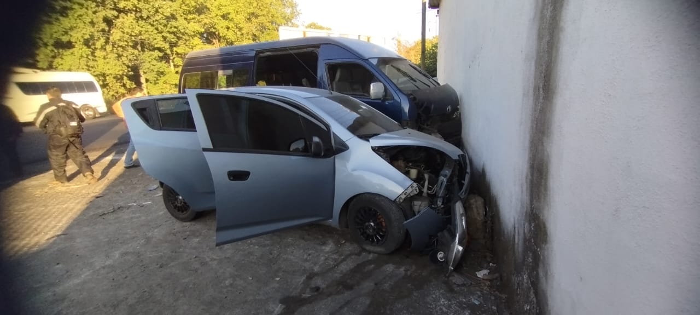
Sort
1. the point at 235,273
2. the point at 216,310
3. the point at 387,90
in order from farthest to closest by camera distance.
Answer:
the point at 387,90, the point at 235,273, the point at 216,310

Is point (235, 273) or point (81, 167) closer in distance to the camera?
point (235, 273)

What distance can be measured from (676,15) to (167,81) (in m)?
7.71

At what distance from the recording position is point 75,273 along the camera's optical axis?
3377mm

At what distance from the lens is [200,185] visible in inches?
158

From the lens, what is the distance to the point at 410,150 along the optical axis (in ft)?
12.1

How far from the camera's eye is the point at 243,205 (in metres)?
3.27

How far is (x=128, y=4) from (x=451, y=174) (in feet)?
12.2

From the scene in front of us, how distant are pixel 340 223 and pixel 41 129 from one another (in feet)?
10.1

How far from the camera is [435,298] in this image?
2779 mm

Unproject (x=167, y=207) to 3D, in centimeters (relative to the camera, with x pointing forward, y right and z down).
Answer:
(460, -244, 66)

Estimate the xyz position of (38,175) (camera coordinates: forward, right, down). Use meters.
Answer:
(5.76, -5.21, 0.29)

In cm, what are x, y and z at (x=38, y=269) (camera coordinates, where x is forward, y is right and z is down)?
(347, -314, 113)

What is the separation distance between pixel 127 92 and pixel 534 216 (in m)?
5.01

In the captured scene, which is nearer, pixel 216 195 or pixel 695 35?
pixel 695 35

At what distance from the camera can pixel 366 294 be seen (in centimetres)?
286

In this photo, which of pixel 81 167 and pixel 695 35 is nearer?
pixel 695 35

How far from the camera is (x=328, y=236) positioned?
395 centimetres

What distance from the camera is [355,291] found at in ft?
9.53

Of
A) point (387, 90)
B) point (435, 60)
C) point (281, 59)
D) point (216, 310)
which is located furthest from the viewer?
point (435, 60)

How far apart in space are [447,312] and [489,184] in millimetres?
1609

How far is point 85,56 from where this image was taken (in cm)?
257

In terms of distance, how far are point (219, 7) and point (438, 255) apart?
14.3 meters
